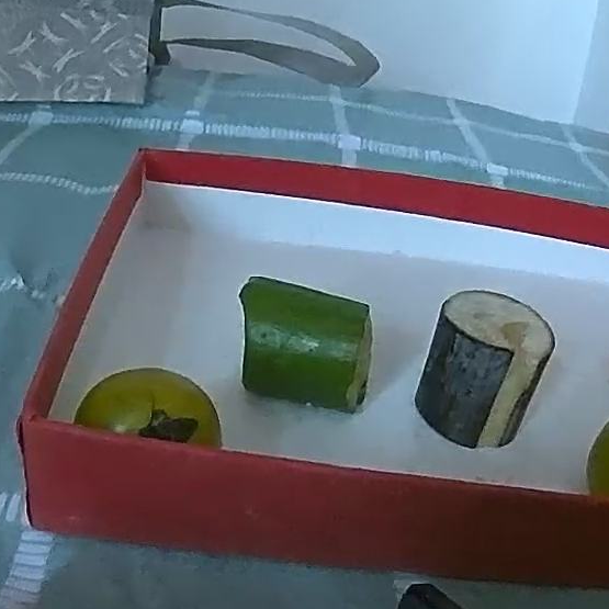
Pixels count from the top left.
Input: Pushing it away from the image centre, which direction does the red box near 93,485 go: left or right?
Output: Left.
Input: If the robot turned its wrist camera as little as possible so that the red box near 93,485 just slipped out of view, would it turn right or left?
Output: Right.
